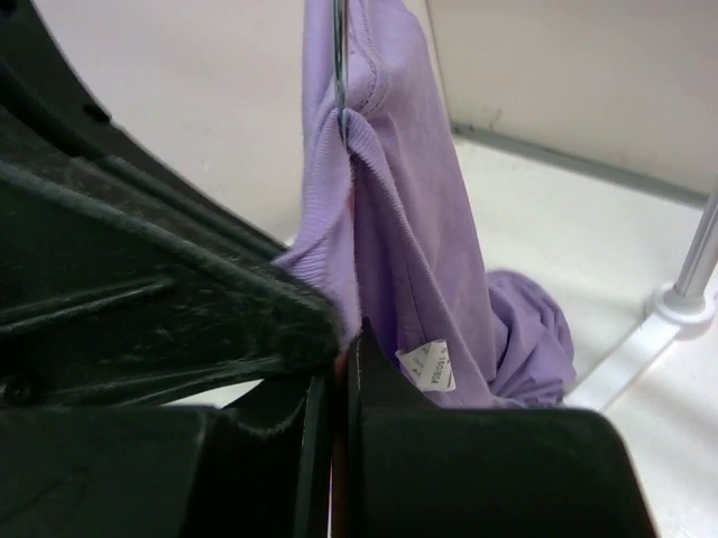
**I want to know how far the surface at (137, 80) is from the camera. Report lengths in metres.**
0.572 metres, roughly.

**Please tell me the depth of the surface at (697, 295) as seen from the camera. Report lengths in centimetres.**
The depth is 42.9 centimetres.

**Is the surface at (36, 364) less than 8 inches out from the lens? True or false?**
true

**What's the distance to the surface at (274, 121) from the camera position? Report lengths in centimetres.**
The surface at (274, 121) sits about 70.6 centimetres away.

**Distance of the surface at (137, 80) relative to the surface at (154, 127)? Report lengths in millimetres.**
Around 62 millimetres.

